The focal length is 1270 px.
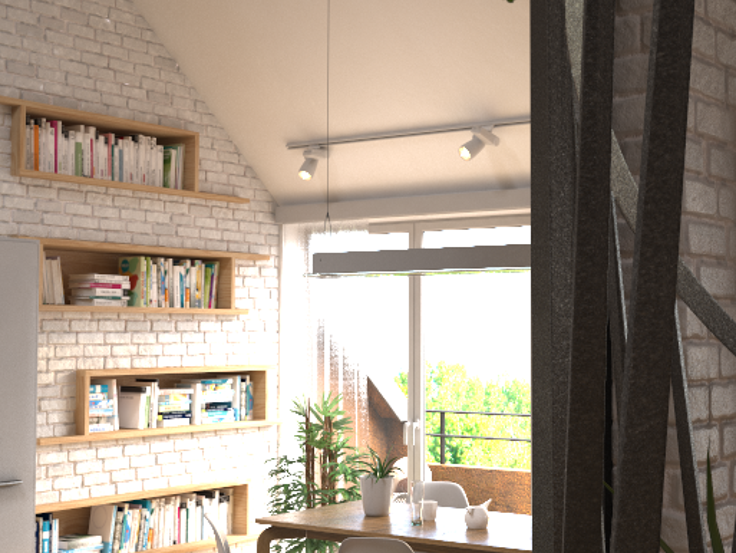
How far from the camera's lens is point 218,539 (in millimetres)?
5155

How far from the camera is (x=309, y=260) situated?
7913mm

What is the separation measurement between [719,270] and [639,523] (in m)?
1.26

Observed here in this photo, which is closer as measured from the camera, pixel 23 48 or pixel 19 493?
pixel 19 493

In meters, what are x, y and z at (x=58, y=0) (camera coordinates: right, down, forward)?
(-1.63, -1.45, 6.71)

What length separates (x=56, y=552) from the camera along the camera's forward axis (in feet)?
22.0

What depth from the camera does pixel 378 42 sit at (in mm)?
6608

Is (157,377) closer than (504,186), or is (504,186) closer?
(504,186)

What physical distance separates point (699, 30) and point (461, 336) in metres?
5.38

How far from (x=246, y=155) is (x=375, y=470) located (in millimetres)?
2784

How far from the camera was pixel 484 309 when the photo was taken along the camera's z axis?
7.45m

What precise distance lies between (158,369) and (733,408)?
5.17 metres

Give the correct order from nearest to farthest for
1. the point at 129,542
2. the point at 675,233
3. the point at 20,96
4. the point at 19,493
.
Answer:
1. the point at 675,233
2. the point at 19,493
3. the point at 20,96
4. the point at 129,542

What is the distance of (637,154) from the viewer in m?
2.20

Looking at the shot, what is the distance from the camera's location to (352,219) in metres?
7.72

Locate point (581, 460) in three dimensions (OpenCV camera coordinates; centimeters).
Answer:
(22, 18, 128)

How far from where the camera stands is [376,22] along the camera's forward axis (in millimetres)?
6500

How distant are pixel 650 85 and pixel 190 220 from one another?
6.54 m

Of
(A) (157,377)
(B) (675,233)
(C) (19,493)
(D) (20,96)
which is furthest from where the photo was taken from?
(A) (157,377)

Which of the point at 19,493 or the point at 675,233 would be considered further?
the point at 19,493

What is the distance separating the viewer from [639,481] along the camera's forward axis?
3.55ft

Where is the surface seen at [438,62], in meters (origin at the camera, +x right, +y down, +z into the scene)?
(0.36, -1.10, 6.55)

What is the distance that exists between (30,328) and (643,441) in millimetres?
5160
